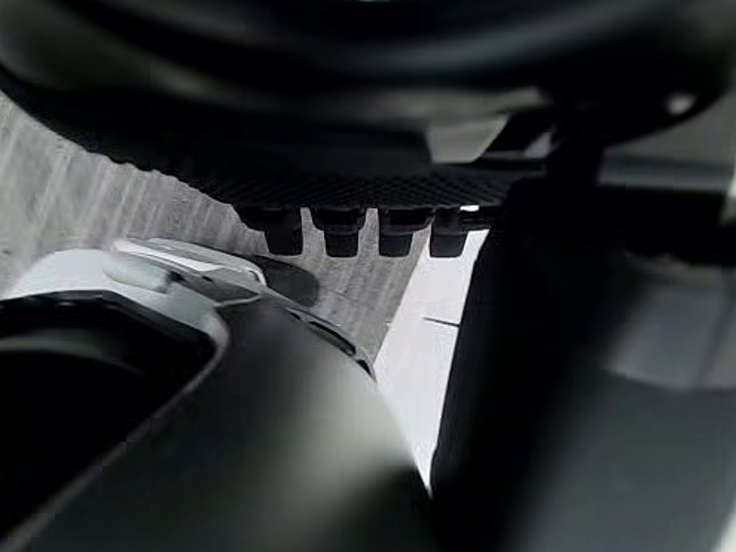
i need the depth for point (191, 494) The camera is 0.057 m from point (191, 494).
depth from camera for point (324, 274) It's 0.636 m away.
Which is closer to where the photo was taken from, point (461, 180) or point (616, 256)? Looks like point (616, 256).
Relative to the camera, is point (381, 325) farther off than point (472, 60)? Yes.
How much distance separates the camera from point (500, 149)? Close to 0.058 m.
